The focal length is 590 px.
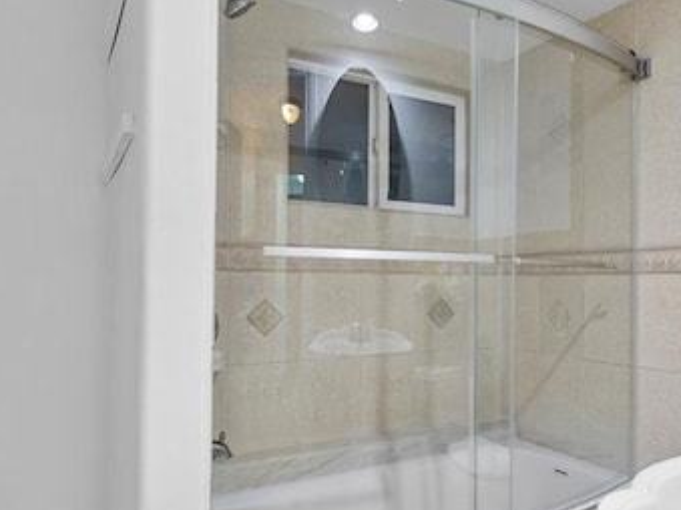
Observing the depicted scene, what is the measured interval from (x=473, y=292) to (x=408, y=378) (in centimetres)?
33

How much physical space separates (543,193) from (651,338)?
23.8 inches

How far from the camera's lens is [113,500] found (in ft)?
5.19

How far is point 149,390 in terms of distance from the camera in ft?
3.57

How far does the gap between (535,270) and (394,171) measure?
0.57m

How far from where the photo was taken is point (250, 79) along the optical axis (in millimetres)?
1559

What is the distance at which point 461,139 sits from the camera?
1764 mm

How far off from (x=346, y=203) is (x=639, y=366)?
1.13 meters

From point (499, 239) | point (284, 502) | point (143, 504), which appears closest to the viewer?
point (143, 504)

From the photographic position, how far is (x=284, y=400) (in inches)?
62.7

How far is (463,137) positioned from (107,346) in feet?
3.91

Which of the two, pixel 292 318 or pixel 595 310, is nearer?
pixel 292 318

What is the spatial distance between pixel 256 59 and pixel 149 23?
18.1 inches

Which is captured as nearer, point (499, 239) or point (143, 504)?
point (143, 504)

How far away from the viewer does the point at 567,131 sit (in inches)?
76.1

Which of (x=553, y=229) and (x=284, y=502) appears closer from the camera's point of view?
(x=284, y=502)

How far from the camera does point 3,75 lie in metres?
1.90

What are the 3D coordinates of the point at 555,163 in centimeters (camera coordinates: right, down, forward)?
(73, -31, 192)

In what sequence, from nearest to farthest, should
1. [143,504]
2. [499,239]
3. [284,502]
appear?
[143,504]
[284,502]
[499,239]

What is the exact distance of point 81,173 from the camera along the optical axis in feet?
6.42

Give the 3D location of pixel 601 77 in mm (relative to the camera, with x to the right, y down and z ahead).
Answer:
(889, -604, 1935)

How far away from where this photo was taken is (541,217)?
1.87 metres

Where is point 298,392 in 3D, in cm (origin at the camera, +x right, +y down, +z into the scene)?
(-10, 38, 163)
